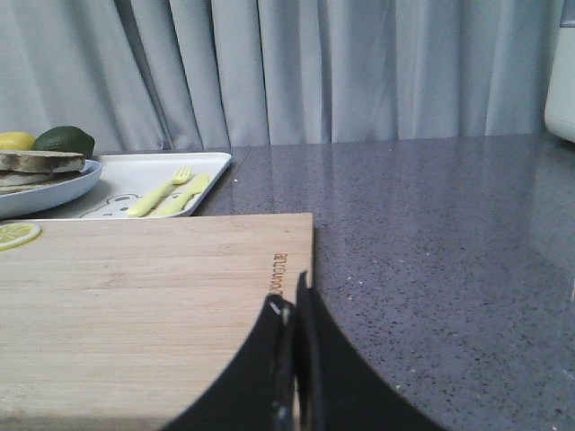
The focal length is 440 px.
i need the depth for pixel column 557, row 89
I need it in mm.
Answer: 602 millimetres, roughly.
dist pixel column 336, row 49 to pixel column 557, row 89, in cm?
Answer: Around 31.4 centimetres.
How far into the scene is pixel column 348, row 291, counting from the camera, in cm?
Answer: Estimated at 31.6 centimetres.
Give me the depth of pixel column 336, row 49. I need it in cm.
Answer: 69.6 centimetres from the camera.
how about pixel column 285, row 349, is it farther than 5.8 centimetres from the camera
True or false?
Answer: True
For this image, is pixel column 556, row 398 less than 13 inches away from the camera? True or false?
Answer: True
